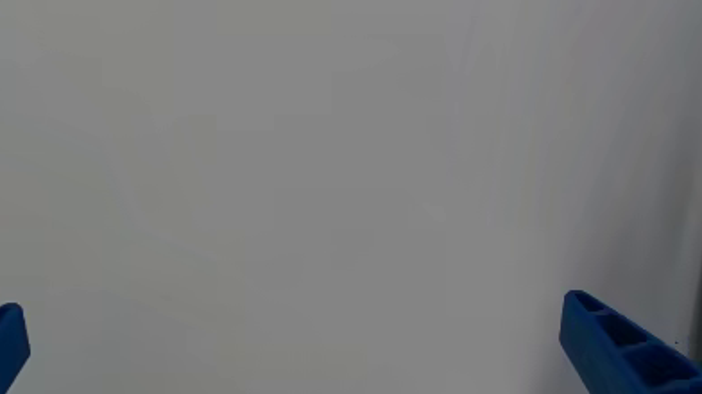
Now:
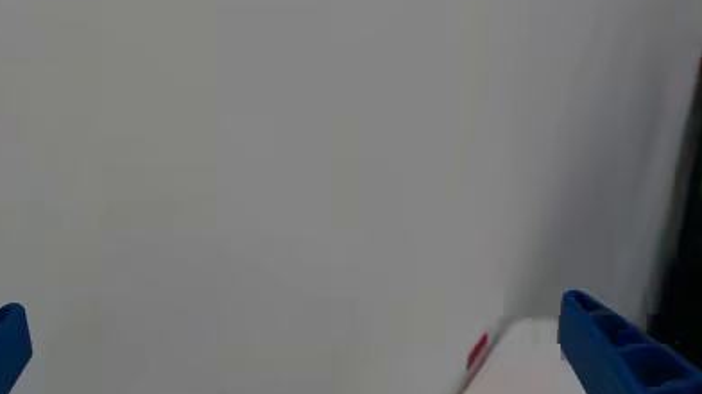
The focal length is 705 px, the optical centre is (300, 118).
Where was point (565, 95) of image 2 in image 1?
[580, 178]
